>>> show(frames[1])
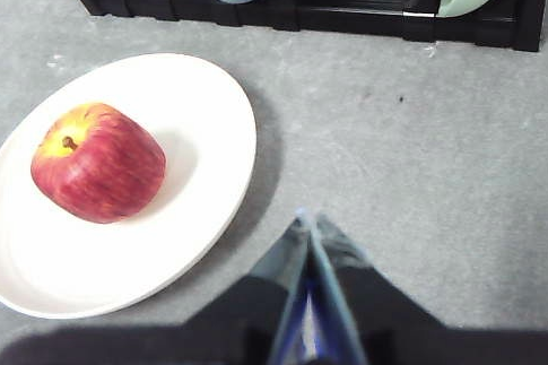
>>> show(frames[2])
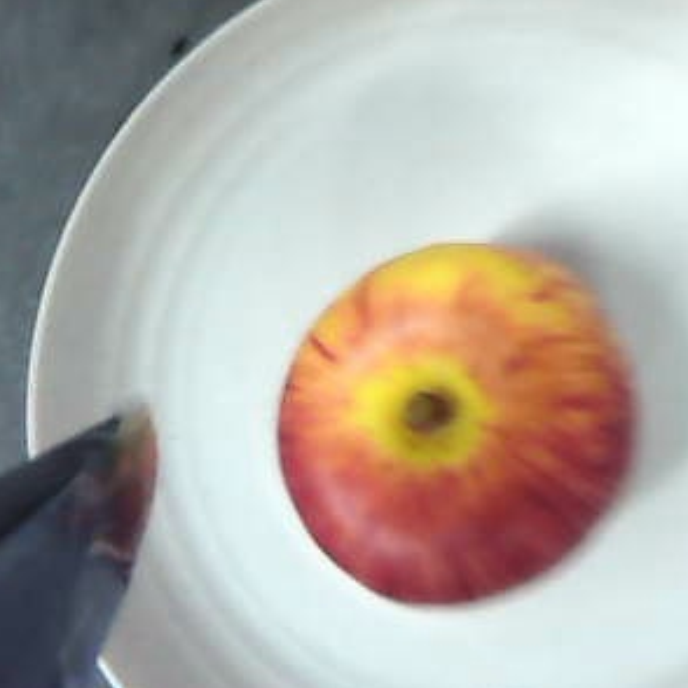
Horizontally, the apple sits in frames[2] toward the right.
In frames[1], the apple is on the left.
